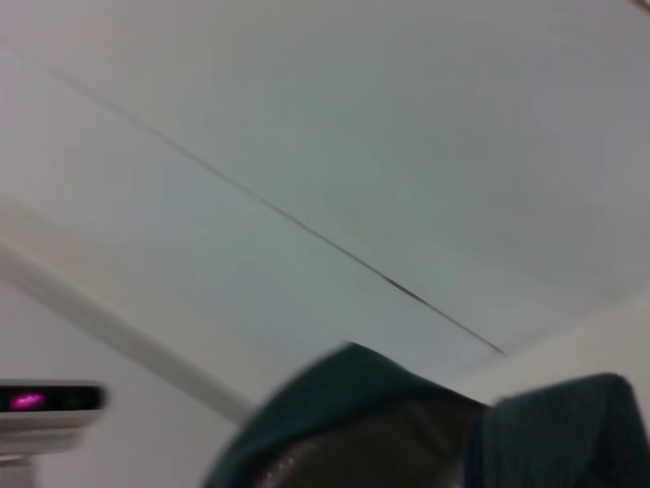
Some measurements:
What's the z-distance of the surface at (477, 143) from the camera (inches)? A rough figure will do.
18 in
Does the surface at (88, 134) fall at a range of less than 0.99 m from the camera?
yes
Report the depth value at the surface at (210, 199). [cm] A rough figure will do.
67 cm
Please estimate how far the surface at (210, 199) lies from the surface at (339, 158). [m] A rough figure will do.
0.21 m
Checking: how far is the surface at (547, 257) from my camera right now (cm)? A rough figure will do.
50 cm
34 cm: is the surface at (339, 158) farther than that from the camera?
yes
